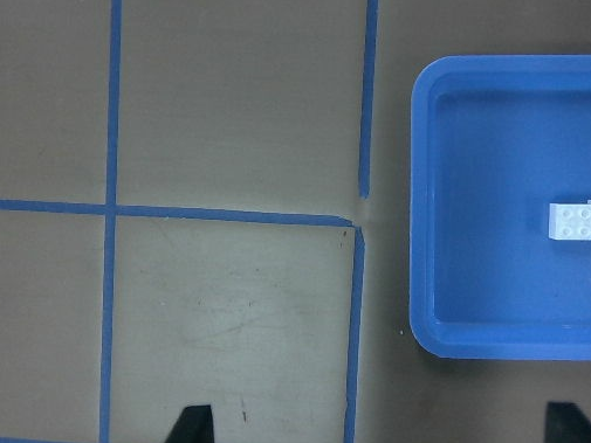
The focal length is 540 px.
With respect to the fingers, the block at <569, 223> is located on the right.
For the fingertips to be even with the block at <569, 223>, the arm must advance 0.327 m.
